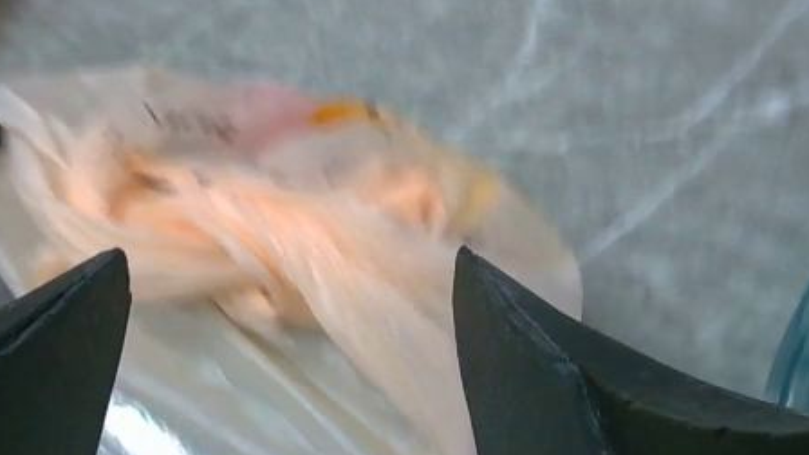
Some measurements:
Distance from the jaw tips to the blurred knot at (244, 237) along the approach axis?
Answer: 7.1 cm
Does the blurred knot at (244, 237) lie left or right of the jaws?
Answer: Left
